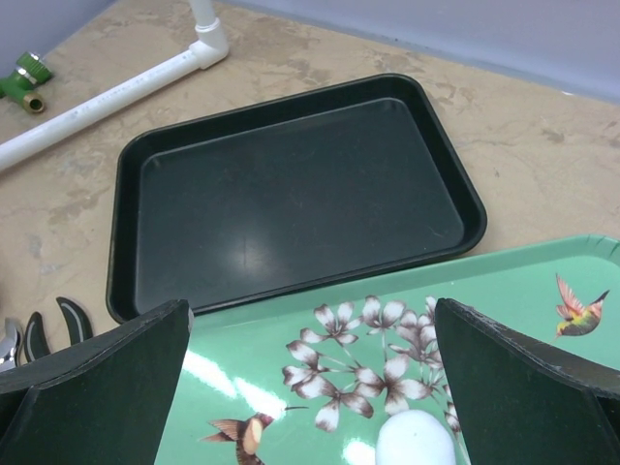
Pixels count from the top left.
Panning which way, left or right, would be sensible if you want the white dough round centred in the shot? right
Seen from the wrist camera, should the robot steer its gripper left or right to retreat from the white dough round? left
